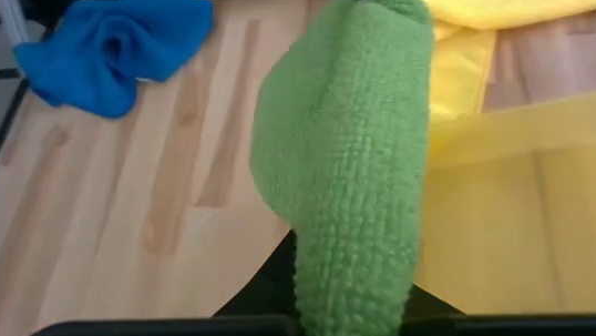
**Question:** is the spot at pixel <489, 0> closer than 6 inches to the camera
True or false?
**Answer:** False.

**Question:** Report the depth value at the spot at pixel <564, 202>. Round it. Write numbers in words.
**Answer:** Eleven inches.

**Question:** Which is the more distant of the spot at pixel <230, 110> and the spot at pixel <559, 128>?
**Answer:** The spot at pixel <230, 110>.

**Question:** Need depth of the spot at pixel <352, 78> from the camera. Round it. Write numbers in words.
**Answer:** Four inches.

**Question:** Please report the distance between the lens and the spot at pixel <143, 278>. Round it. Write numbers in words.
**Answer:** Thirteen inches.

